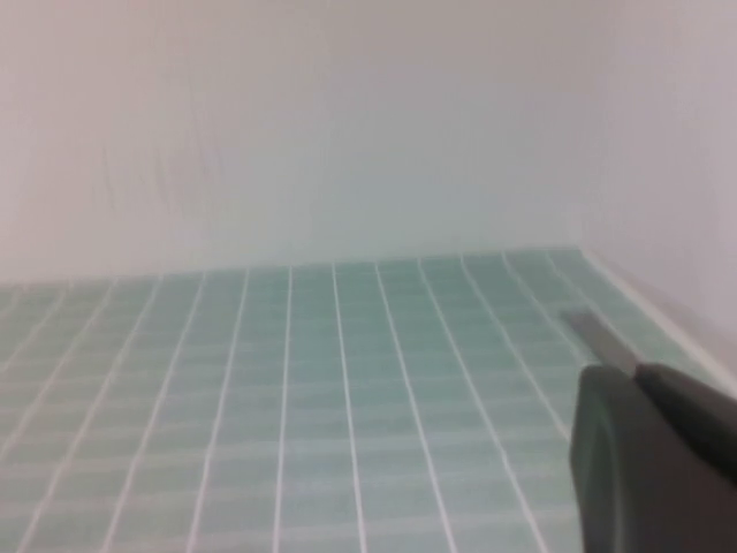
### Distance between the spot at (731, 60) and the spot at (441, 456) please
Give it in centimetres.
52.3 centimeters

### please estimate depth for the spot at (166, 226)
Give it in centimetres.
71.7 centimeters

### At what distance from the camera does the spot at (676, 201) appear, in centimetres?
74.4 centimeters

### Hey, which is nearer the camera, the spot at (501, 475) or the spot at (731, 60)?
the spot at (501, 475)

